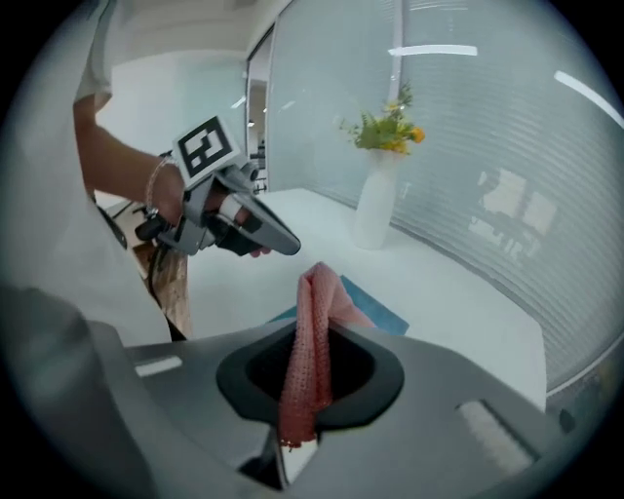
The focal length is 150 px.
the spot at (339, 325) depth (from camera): 3.6 in
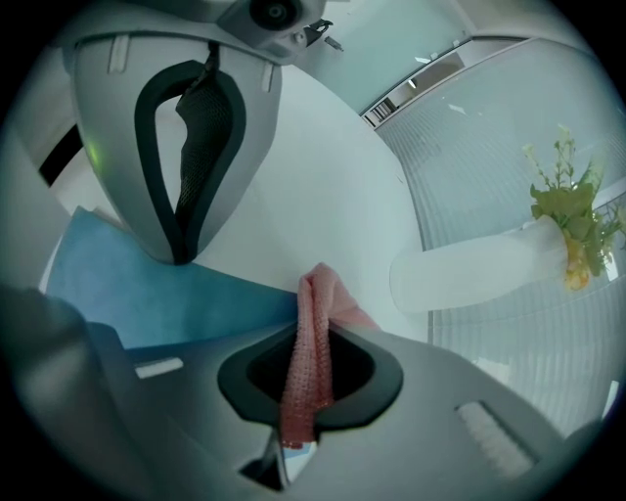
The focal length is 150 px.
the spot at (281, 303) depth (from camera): 4.1 in
